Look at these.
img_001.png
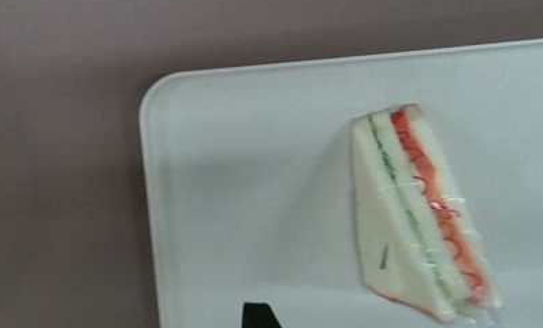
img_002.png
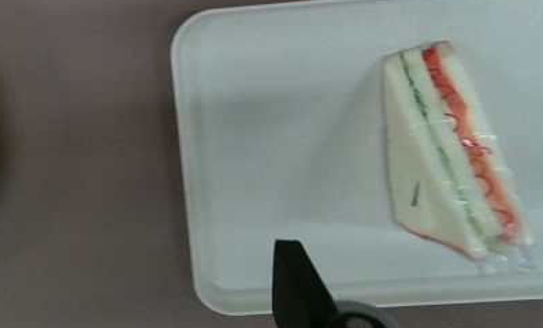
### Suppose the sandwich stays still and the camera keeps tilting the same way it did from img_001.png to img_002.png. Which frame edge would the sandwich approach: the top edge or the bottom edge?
the top edge

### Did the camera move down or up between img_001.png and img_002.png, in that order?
down

